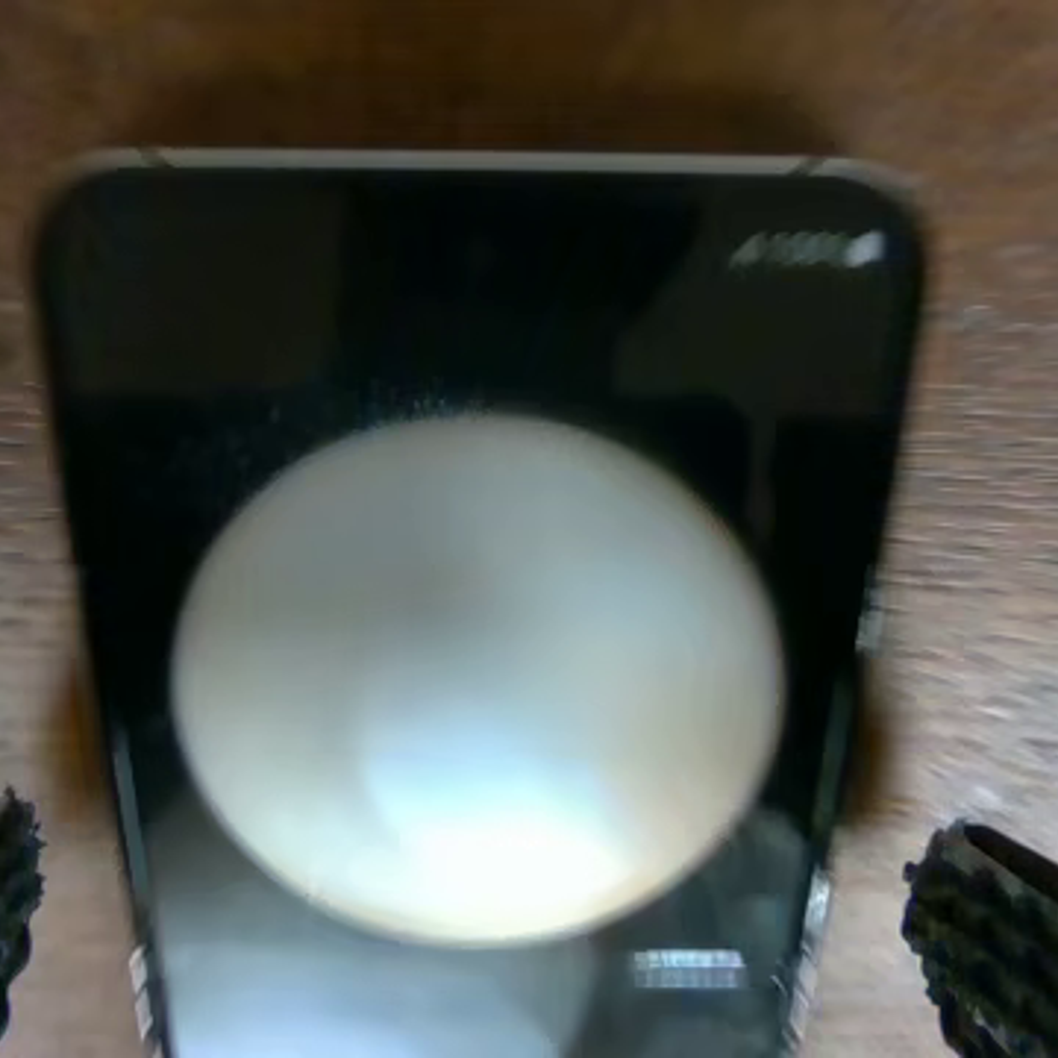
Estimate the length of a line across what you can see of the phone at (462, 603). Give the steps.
Physical size ≈ 7.6 cm
Edge pixels: (80, 603), (871, 603)
Size in pixels = 871 - 80 = 791 px
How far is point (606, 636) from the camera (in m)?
0.086
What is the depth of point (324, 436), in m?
0.083
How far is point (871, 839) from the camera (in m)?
0.104
